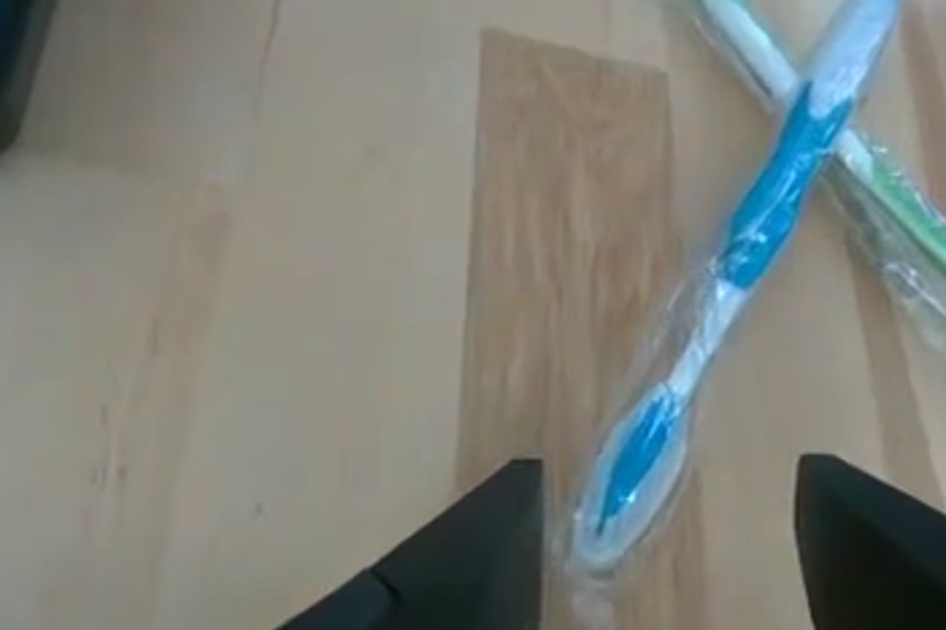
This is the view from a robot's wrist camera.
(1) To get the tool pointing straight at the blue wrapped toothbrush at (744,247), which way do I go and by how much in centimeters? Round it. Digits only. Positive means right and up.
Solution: 2, 1
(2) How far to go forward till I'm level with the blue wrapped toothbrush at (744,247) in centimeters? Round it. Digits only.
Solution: 8
